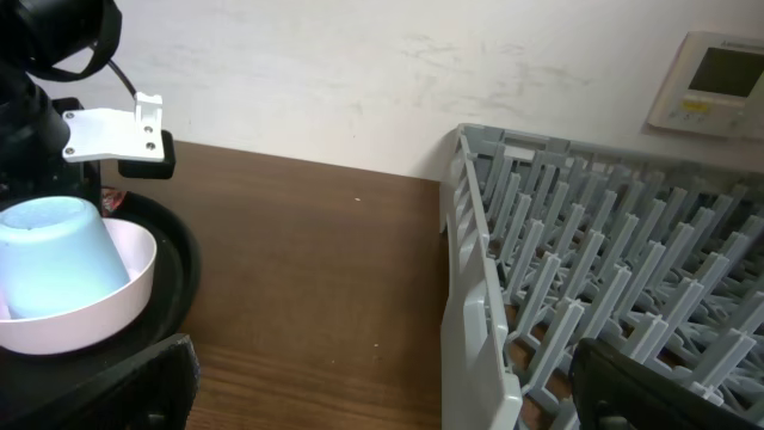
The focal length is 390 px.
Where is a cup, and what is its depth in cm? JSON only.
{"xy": [62, 268], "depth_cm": 25.9}
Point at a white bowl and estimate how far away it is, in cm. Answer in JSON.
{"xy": [60, 333], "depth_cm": 26.3}
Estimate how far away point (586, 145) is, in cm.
54.9
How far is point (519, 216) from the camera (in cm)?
39.9
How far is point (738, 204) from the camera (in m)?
0.520
